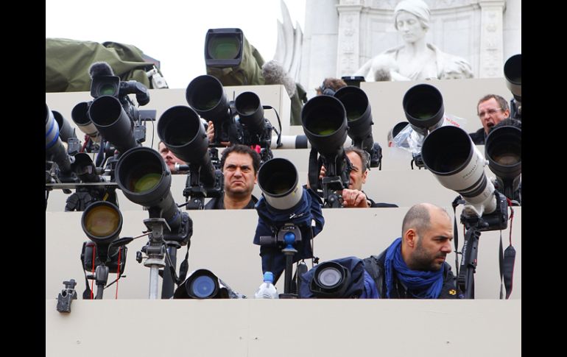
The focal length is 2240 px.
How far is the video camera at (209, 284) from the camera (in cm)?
825.0
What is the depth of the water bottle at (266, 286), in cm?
835.9
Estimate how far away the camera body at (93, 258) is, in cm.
932.0
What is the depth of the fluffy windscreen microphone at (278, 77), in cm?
1796.9
